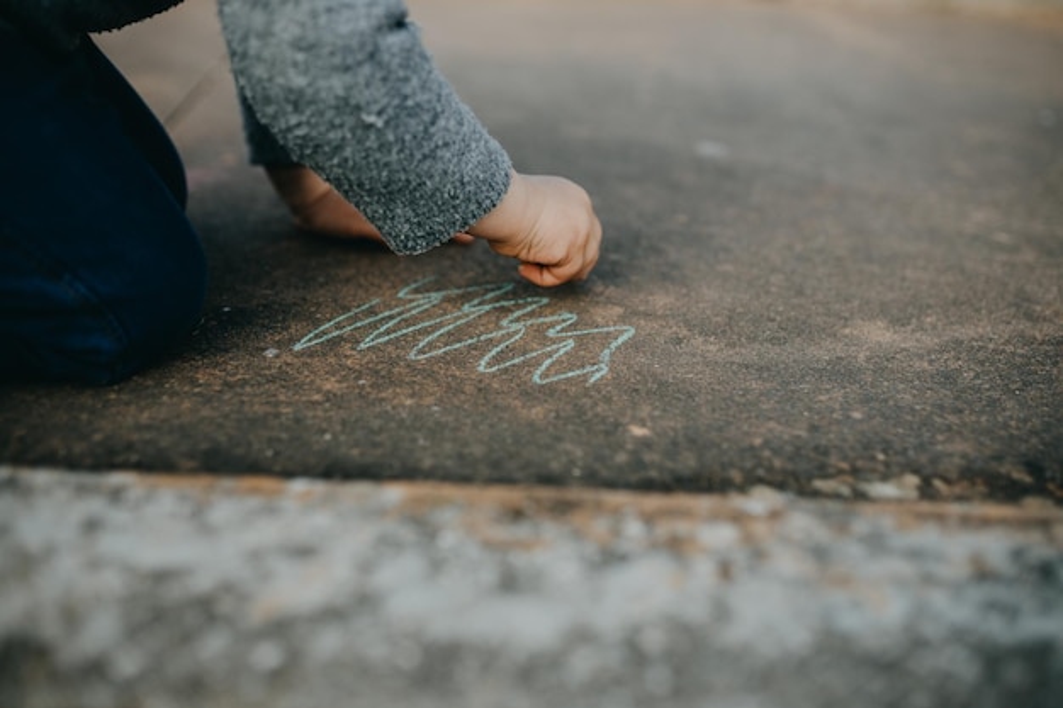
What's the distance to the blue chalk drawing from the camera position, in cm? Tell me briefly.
72.2 cm.
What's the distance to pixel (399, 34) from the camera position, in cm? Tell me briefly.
59.8 cm.
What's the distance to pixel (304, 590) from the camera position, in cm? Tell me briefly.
53.4 cm.
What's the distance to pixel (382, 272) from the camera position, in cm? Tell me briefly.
77.1 cm.
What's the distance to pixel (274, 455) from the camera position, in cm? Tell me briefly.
59.2 cm.
